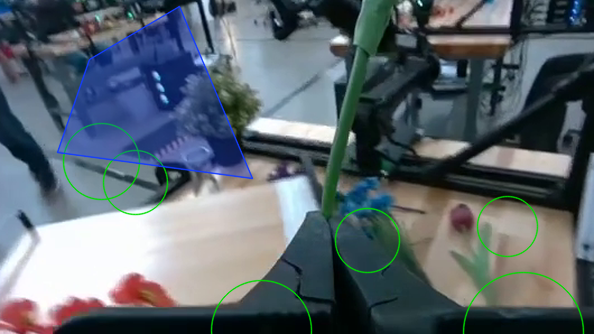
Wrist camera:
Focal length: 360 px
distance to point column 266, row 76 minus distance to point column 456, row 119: 165 centimeters
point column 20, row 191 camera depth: 268 centimeters
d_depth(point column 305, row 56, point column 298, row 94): 97 centimeters
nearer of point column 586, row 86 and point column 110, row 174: Point column 586, row 86
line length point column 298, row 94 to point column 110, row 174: 183 centimeters
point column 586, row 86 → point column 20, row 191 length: 331 centimeters
